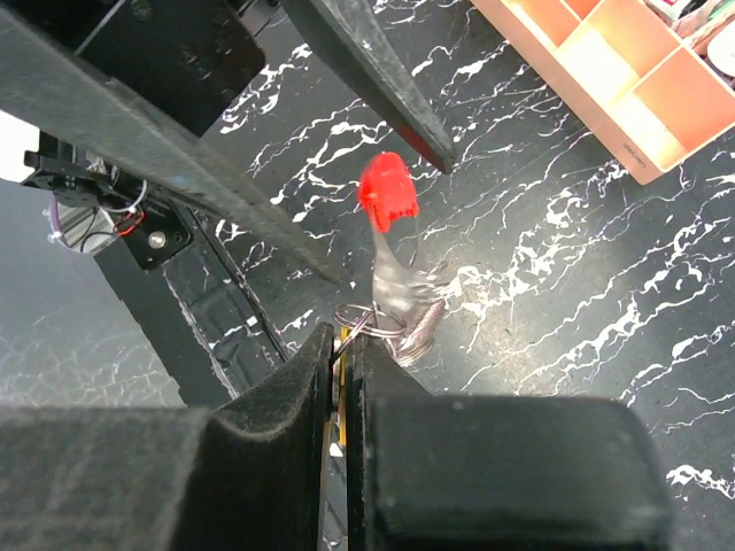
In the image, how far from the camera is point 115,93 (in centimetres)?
10.1

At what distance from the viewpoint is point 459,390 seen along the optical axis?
47.0 centimetres

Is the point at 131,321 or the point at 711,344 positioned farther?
the point at 131,321

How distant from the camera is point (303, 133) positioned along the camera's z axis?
51.5cm

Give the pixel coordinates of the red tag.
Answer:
(389, 194)

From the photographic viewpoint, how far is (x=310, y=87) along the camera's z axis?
0.52 meters

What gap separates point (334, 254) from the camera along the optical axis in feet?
1.63

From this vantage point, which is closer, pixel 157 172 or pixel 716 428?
pixel 157 172

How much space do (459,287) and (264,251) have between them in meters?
0.22

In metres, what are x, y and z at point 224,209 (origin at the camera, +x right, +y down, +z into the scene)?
(-0.037, -0.018, 0.116)

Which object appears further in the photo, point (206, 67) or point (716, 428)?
point (716, 428)

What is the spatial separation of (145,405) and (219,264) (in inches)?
7.01

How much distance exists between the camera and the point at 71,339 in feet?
1.70

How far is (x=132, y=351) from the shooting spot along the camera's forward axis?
1.670ft

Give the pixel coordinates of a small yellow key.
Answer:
(341, 351)

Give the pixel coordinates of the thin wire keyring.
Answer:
(370, 318)

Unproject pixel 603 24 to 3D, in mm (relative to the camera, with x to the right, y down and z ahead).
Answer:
(237, -257, 450)

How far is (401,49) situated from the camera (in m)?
0.51

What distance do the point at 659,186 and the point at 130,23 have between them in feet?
1.69

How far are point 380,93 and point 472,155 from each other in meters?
0.40
